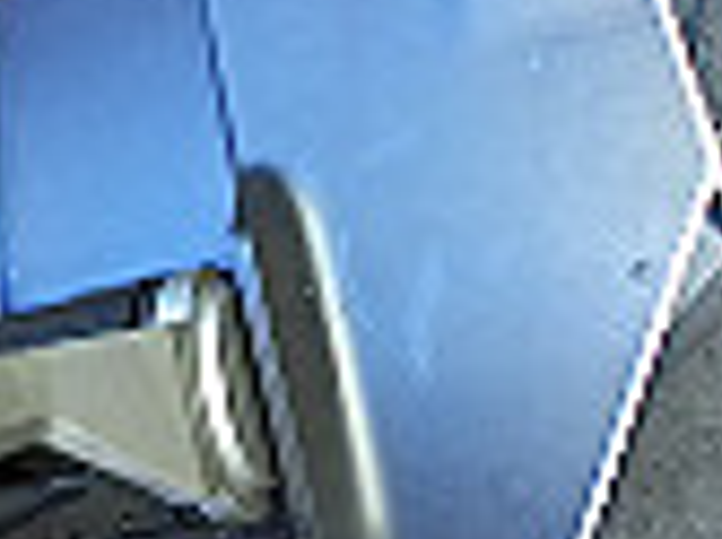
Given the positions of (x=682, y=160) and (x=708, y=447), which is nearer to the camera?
(x=682, y=160)

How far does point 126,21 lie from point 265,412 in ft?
0.933

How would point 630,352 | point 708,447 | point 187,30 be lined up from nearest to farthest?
point 630,352
point 187,30
point 708,447

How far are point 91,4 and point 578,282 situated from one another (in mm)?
364

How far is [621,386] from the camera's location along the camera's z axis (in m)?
0.382

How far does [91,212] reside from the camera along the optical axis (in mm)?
468

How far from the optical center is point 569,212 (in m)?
0.397

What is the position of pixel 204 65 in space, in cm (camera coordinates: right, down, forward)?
(-9.9, -12.9, 47.3)

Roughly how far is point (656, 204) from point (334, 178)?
0.525ft

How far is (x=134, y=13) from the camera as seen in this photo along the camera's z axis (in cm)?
49.3

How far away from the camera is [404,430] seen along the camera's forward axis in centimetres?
39.7

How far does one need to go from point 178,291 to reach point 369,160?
131 millimetres

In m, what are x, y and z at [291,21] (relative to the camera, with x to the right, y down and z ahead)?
(-0.041, -0.142, 0.436)

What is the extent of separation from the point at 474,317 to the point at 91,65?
30.2 cm

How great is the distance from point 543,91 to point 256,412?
0.220m

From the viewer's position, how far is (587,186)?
39.8 cm

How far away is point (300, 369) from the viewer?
0.404 m

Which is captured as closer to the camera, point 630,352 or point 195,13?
point 630,352

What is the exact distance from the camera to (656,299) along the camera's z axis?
0.385 m

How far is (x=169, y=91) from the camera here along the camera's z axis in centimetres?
47.5

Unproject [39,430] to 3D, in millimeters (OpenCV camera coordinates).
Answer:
(-105, 53, 237)

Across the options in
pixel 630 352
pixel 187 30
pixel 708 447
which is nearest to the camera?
pixel 630 352

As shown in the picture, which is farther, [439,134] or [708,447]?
[708,447]
